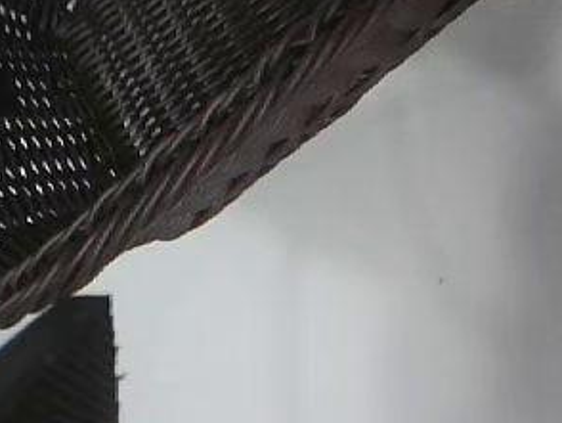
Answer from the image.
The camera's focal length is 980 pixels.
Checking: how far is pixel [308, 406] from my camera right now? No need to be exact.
0.37 m

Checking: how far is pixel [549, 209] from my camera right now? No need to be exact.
0.33 m

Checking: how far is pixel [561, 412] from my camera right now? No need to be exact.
0.32 m

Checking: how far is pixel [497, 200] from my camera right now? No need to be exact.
0.34 m

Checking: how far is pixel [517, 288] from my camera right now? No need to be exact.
0.33 m

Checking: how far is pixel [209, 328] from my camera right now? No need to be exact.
0.40 m

